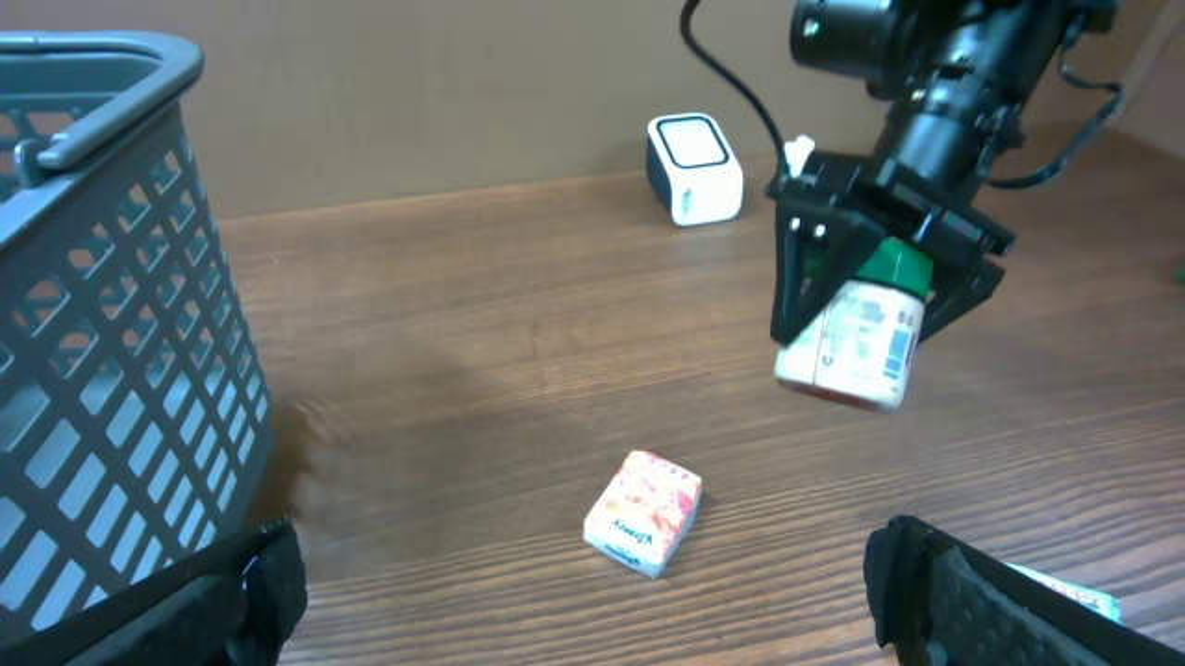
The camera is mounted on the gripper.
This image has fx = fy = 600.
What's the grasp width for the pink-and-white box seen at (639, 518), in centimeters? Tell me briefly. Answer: Best guess: 6.0 cm.
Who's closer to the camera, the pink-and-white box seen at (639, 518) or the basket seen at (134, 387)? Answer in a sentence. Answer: The basket is in front.
